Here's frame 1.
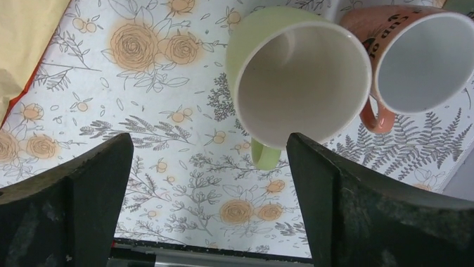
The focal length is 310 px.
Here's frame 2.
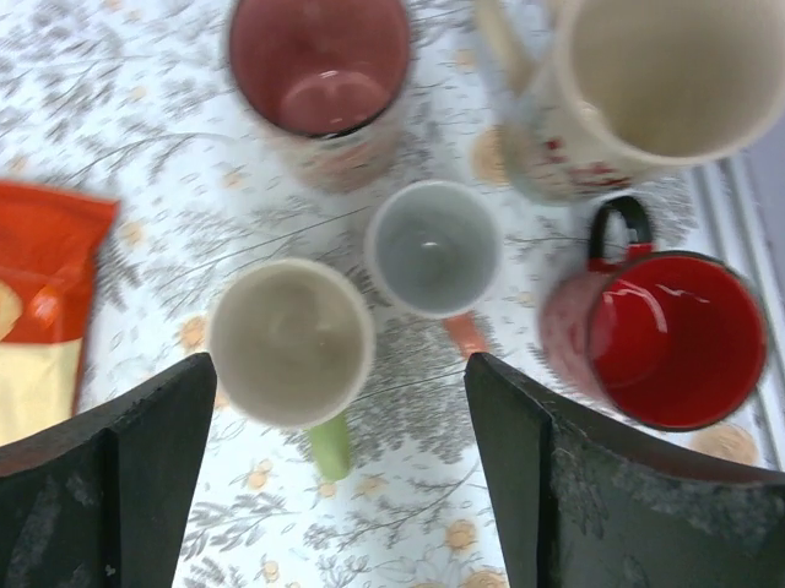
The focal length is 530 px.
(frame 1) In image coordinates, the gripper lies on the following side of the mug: left.
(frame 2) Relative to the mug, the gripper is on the left.
